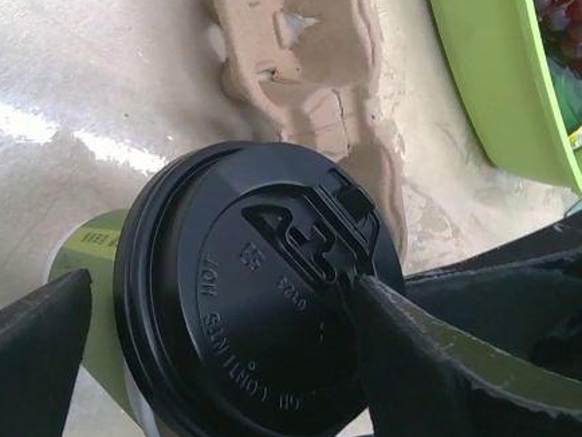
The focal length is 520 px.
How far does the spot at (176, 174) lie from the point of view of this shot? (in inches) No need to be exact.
approx. 5 inches
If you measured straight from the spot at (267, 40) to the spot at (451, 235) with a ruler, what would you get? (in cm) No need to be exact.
approx. 24 centimetres
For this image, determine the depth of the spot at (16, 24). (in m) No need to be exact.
approx. 0.19 metres
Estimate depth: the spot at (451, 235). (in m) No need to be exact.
approx. 0.44 metres
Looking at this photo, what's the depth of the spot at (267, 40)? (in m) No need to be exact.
approx. 0.28 metres
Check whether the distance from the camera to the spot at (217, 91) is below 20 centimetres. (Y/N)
N
